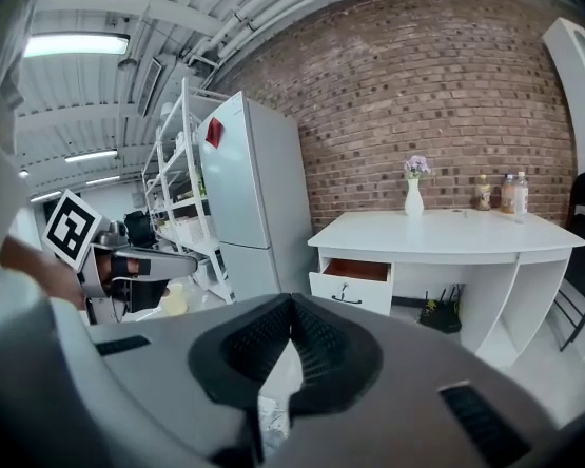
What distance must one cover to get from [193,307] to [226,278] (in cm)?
60.7

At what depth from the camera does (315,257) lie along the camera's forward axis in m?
1.391

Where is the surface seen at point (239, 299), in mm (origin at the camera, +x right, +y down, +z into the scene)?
(-438, 556, 1267)

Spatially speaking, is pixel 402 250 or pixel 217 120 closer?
pixel 402 250

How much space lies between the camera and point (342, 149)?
1.007 metres

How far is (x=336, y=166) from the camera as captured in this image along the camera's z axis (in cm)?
107.2

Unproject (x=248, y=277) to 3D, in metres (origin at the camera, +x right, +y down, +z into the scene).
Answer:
(-0.301, 0.301, 1.060)

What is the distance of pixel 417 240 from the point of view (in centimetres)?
50.4

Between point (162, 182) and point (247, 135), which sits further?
point (162, 182)

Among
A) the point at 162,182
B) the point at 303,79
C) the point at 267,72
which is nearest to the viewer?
the point at 303,79

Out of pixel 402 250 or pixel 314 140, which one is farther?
pixel 314 140

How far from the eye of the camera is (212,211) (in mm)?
1055

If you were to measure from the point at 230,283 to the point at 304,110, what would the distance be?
152.6 cm

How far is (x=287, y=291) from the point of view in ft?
3.400

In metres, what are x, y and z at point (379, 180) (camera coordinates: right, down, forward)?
(0.584, -0.347, 0.942)

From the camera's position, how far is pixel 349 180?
1058 mm

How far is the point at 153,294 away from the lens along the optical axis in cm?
17.9

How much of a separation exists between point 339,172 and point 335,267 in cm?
67.7

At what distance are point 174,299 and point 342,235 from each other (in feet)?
5.393

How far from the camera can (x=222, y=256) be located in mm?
1174

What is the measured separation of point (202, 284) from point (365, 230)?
60.21 inches

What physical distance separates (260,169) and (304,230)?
1.892ft

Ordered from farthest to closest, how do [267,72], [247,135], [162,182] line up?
[162,182], [267,72], [247,135]
